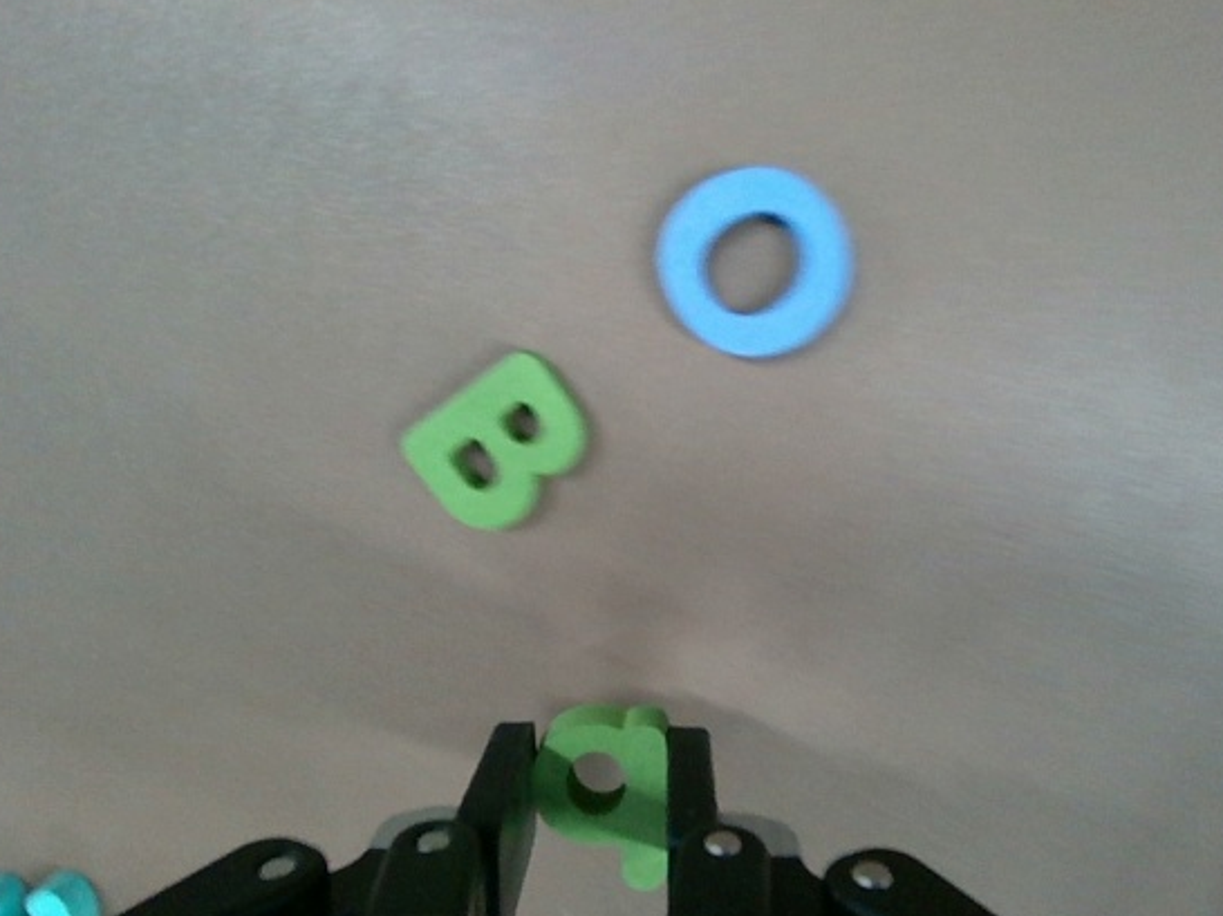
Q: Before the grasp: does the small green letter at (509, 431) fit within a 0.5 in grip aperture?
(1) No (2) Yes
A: (1) No
